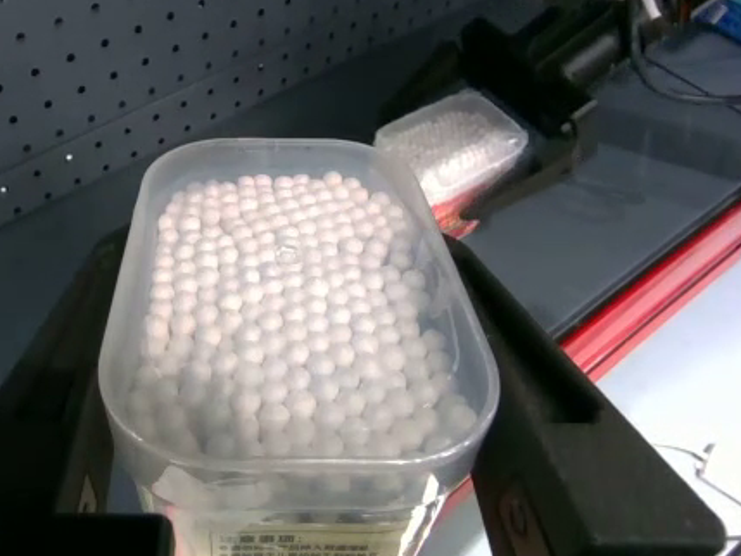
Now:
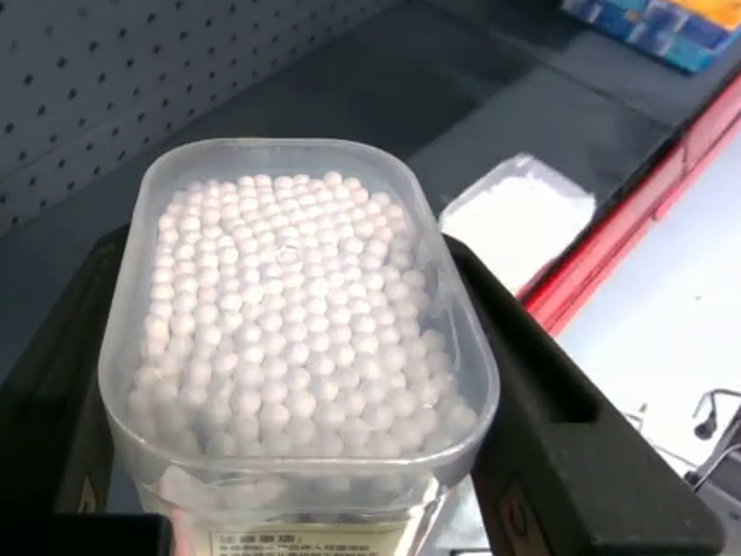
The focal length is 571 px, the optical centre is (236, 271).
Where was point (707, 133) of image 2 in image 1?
out of view
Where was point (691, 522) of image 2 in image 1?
on the gripper
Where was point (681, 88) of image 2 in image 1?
out of view
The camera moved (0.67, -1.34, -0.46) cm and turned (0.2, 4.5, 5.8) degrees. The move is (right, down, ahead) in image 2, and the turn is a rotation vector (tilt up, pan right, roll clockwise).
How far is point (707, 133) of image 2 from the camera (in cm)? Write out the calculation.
In image 1: out of view, so can't triangulate
Estimated depth ≈ 50.7 cm
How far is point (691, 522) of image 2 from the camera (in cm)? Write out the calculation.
In image 1: it moves with the camera, so can't triangulate
Estimated depth ≈ 7.0 cm
